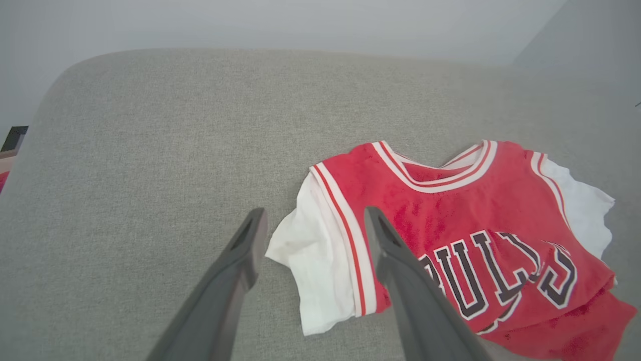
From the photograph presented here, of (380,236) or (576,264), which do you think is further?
(576,264)

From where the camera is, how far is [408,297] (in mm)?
63

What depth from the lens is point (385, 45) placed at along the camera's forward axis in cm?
56.3

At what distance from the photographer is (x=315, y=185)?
0.249 m

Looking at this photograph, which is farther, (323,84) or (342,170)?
(323,84)

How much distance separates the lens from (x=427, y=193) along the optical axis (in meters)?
0.257

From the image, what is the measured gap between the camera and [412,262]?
0.071m

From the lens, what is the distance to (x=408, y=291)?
0.064 metres

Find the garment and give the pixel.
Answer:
(450, 220)

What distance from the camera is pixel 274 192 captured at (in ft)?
0.836

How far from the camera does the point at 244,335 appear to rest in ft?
0.663

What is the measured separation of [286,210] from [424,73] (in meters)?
0.320

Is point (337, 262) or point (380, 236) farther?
point (337, 262)

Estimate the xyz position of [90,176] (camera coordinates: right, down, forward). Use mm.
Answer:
(-234, 3, 240)

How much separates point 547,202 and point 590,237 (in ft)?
0.297

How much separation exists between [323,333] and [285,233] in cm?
9.1

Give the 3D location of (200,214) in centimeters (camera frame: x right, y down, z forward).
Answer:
(-11.6, 4.1, 23.6)

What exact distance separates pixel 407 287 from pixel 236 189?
217mm
